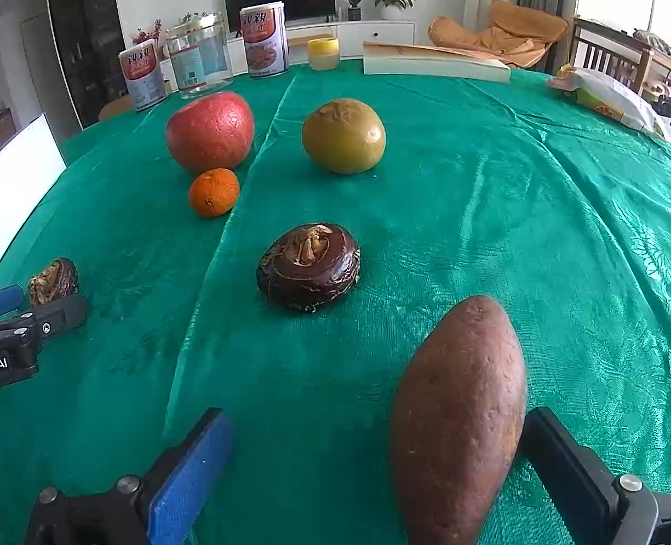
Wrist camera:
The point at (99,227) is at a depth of 9 in.
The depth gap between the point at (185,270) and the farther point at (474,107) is 5 in.
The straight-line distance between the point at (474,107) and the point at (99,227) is 14 in.
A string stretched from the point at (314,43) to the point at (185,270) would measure 17 in.
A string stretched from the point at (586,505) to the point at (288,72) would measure 22 in.
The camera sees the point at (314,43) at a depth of 16 in.
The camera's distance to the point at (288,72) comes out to 18 in.
